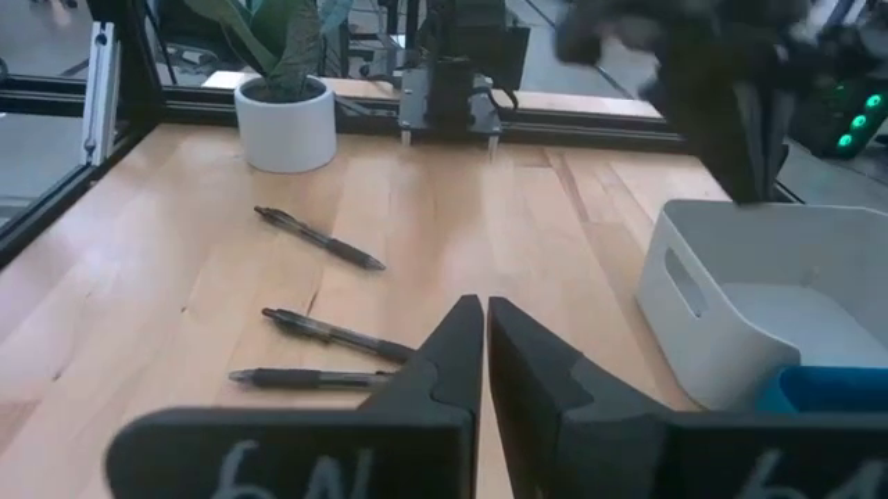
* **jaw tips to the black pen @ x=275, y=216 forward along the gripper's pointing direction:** 11.4 inches
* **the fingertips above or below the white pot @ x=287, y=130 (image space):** Below
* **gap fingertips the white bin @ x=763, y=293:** 15.1 inches
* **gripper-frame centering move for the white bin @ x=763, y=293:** Right: 10.5 inches, down: 4.5 inches
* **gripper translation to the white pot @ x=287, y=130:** Left: 6.5 inches, up: 0.4 inches, forward: 14.1 inches
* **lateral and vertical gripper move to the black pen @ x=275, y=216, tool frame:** Left: 6.4 inches, down: 2.3 inches
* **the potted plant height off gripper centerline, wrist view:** Up: 3.8 inches
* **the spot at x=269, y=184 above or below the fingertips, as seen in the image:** Above
